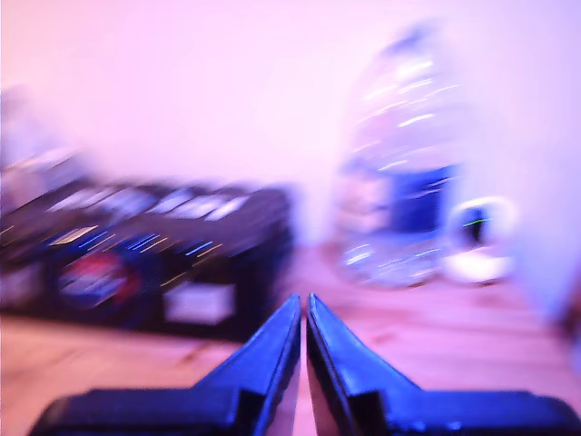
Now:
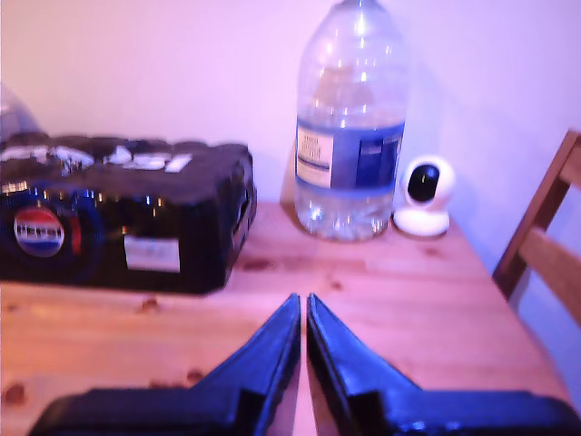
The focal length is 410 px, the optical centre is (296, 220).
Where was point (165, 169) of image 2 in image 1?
[206, 217]
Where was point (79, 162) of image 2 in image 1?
[127, 210]
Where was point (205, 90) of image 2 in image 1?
[247, 140]
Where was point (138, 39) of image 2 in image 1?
[185, 95]
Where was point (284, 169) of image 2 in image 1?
[324, 214]
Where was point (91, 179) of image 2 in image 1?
[137, 228]
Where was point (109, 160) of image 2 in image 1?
[156, 208]
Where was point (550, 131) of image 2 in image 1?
out of view
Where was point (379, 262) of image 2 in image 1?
[426, 312]
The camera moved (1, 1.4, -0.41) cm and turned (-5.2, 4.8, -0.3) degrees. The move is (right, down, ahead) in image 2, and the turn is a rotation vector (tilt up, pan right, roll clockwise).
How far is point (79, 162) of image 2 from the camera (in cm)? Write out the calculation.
Same point in image 1: (127, 210)
Lens distortion: small
Without the rotation = (127, 210) rotated by (5.2, -4.8, 0.3) degrees = (84, 170)
Shift in y = 170 - 162 = 8 px, too small to triangulate
Depth: about 54.0 cm
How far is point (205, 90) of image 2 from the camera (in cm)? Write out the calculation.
Same point in image 1: (247, 140)
Lens distortion: small
Without the rotation = (247, 140) rotated by (5.2, -4.8, 0.3) degrees = (211, 99)
Shift in y = 99 - 90 = 9 px, too small to triangulate
Depth: about 65.2 cm
